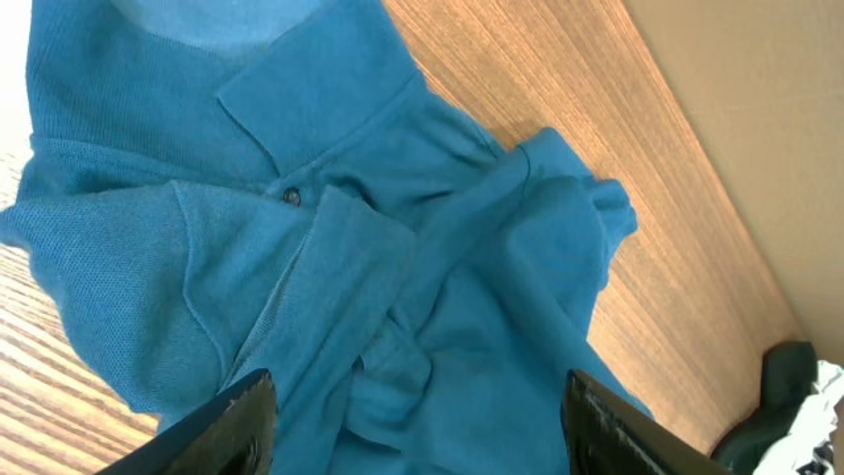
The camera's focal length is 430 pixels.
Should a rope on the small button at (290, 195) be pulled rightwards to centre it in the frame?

Yes

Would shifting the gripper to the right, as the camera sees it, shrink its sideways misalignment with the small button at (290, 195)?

No

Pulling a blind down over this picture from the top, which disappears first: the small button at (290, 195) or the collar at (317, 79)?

The collar

